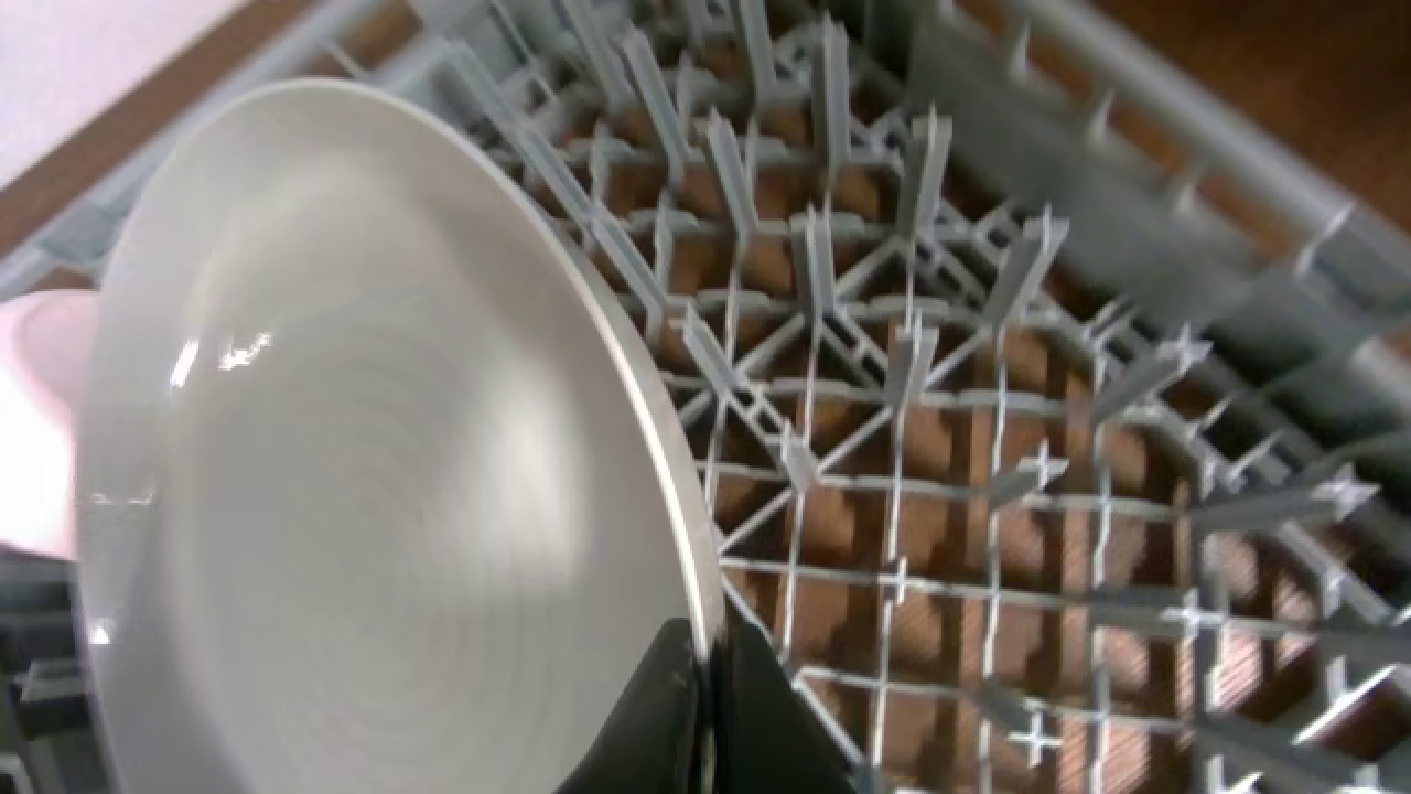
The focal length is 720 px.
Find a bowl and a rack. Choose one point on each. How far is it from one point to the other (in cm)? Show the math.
Bowl: at (34, 420), depth ≈ 24.2 cm
Rack: at (995, 442), depth ≈ 29.2 cm
Offset across the image ≈ 34.8 cm
Depth offset = 29.2 − 24.2 = 5.0 cm
Distance = √(offset across the image² + depth offset²) = √(34.8² + 5.0²) = 35.2 cm
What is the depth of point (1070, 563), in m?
0.28
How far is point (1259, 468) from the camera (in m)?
0.26
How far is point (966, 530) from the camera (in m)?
0.29
